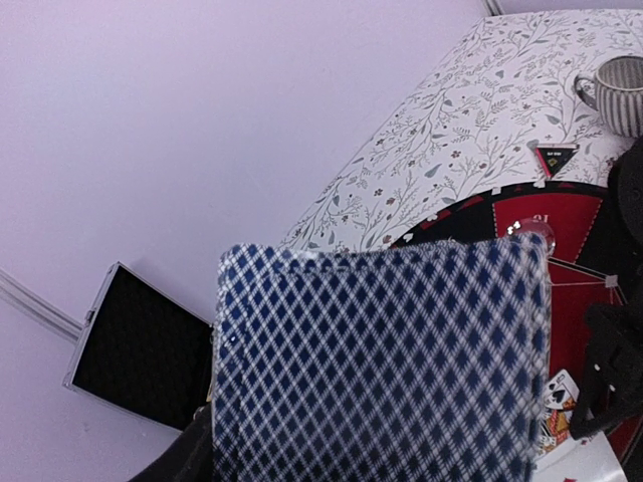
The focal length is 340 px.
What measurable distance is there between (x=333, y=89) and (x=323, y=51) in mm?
77

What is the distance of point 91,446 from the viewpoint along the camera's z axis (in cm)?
35.0

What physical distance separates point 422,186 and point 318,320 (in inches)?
18.23

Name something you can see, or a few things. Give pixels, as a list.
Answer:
- ribbed silver cup (618, 95)

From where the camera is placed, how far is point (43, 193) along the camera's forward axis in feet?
1.432

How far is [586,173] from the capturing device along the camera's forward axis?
12.32 inches

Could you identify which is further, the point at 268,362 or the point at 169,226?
the point at 169,226

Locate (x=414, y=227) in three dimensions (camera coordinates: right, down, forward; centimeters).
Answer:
(13.0, -1.3, 45.2)

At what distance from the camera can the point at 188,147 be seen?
531mm

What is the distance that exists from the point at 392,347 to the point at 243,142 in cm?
56.3

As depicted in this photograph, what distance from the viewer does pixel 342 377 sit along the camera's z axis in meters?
0.063

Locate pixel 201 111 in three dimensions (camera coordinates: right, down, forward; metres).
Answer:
(-0.195, -0.208, 0.522)

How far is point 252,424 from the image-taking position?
67 millimetres

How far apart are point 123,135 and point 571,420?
25.88 inches

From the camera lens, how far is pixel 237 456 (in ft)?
0.215

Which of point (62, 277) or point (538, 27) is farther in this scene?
point (538, 27)

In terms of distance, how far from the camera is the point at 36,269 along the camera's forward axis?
45.9cm

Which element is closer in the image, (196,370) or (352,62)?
(196,370)
